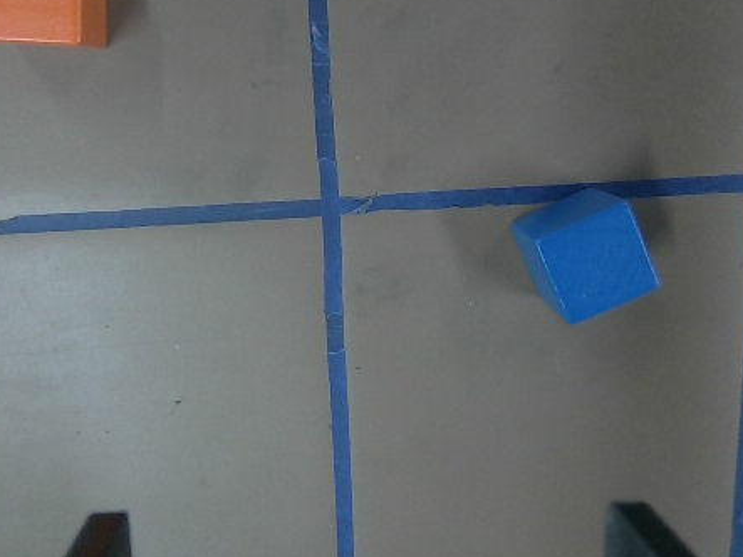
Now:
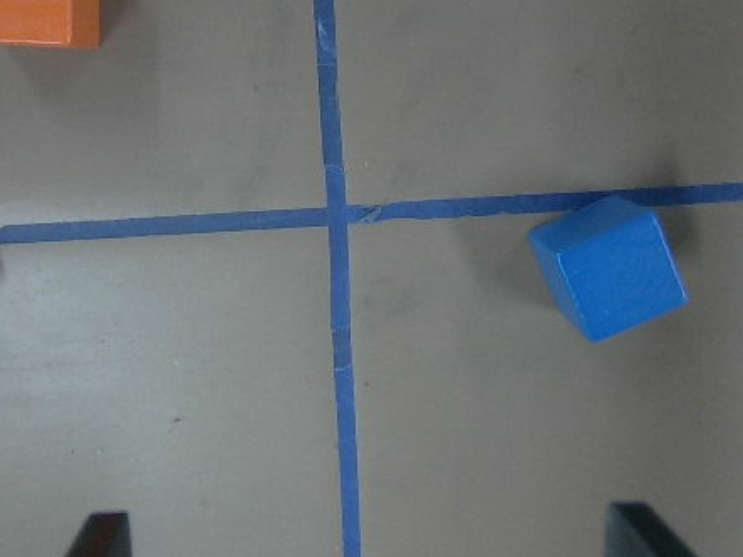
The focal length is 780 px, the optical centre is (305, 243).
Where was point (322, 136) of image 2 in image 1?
[316, 132]
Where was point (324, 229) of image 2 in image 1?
[318, 219]
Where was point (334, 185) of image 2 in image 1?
[328, 178]
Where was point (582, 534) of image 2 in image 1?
[565, 513]
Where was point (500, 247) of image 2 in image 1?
[485, 237]
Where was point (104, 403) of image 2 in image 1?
[109, 386]
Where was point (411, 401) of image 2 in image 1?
[401, 384]
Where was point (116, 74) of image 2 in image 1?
[122, 73]
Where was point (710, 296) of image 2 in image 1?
[684, 283]
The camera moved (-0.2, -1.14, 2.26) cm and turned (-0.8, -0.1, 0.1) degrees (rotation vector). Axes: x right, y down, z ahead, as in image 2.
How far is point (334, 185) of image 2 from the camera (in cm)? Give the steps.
In image 1: (328, 178)
Lens distortion: small
With the camera's turn undone = (328, 178) rotated by (0.8, 0.1, -0.1) degrees = (329, 167)
Shift in y = 167 − 185 = -18 px
Pixels from centre = 167 − 243 = -76 px
Depth = (focal length × move down − pixels from centre × move ahead) ÷ shift = (780 × (-1.14) − (-76) × 2.26) ÷ (-18) = (-889.2 − (-171.76)) ÷ (-18) = -717.44 ÷ (-18) = 39.9 cm
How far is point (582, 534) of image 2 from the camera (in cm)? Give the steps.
In image 1: (565, 513)
Lens distortion: small
With the camera's turn undone = (565, 513) rotated by (0.8, 0.1, -0.1) degrees = (566, 501)
Shift in y = 501 − 534 = -33 px
Pixels from centre = 501 − 243 = 258 px
Depth = (focal length × move down − pixels from centre × move ahead) ÷ shift = (780 × (-1.14) − 258 × 2.26) ÷ (-33) = (-889.2 − 583.08) ÷ (-33) = -1472.28 ÷ (-33) = 44.6 cm
